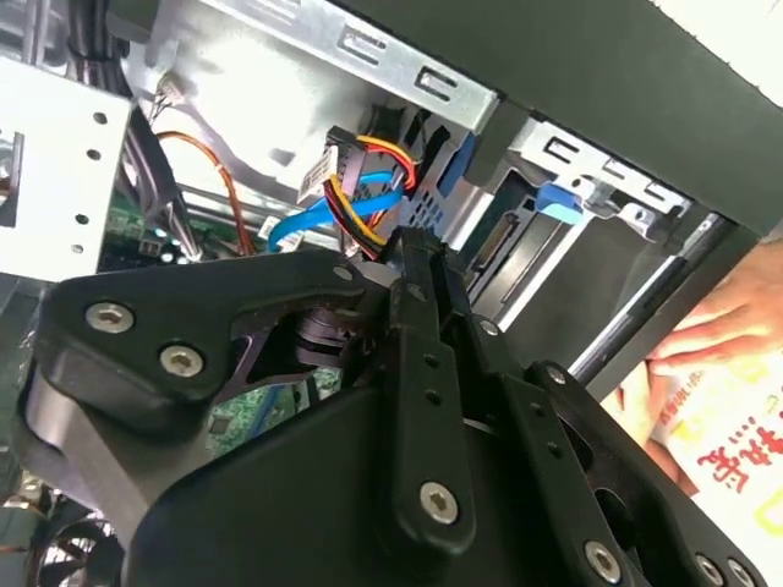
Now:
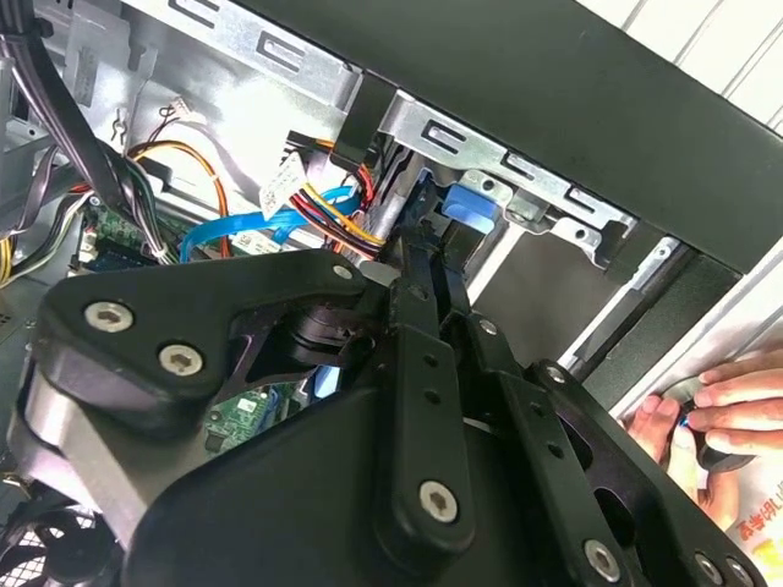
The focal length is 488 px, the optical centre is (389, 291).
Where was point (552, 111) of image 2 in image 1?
[653, 124]
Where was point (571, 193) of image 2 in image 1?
[650, 187]
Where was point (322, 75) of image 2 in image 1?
[468, 103]
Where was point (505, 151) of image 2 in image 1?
[609, 158]
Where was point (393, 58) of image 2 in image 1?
[536, 86]
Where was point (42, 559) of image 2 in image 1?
[82, 570]
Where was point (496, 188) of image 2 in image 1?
[581, 185]
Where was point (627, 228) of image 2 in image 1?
[682, 209]
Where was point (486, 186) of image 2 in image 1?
[574, 184]
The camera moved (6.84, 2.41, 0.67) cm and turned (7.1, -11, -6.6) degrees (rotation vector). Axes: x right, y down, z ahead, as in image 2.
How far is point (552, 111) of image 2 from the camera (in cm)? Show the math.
Match in image 1: (653, 124)
Lens distortion: small
Corrected for the turn = (653, 124) rotated by (-7.1, 11, 6.6) degrees = (795, 211)
Shift in x = 795 - 552 = 243 px
Pixels from centre = 795 - 389 = 406 px
Depth = (focal length * move right - pixels from centre * move ahead) / shift = (488 * 6.84 - 406 * 0.67) / 243 = (3337.92 - 272.02) / 243 = 3065.9 / 243 = 12.6 cm
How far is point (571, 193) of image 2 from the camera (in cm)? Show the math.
Match in image 1: (650, 187)
Lens distortion: small
Corrected for the turn = (650, 187) rotated by (-7.1, 11, 6.6) degrees = (789, 279)
Shift in x = 789 - 571 = 218 px
Pixels from centre = 789 - 389 = 400 px
Depth = (focal length * move right - pixels from centre * move ahead) / shift = (488 * 6.84 - 400 * 0.67) / 218 = (3337.92 - 268) / 218 = 3069.92 / 218 = 14.1 cm
